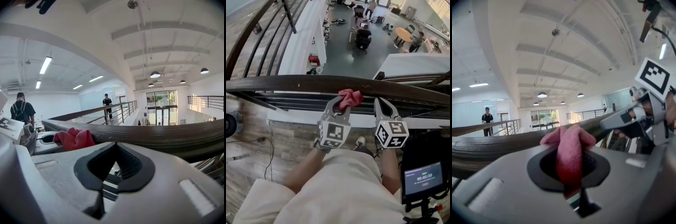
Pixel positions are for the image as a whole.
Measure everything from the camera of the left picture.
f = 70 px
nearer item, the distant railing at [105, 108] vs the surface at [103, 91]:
the distant railing at [105, 108]
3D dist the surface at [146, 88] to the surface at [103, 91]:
15 feet
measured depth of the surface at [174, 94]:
17 feet
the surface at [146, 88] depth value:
21 feet
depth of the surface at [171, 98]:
18 feet
